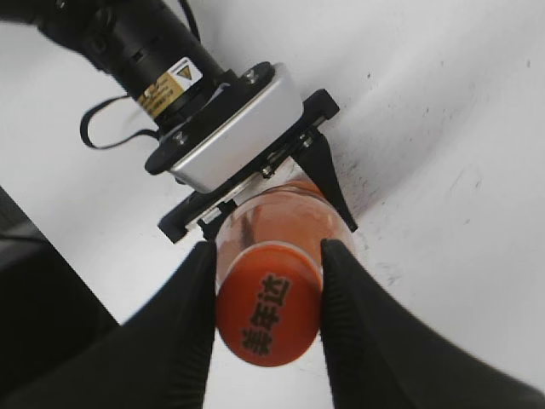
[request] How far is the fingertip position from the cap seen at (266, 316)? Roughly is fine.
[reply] Approximately 2 centimetres.
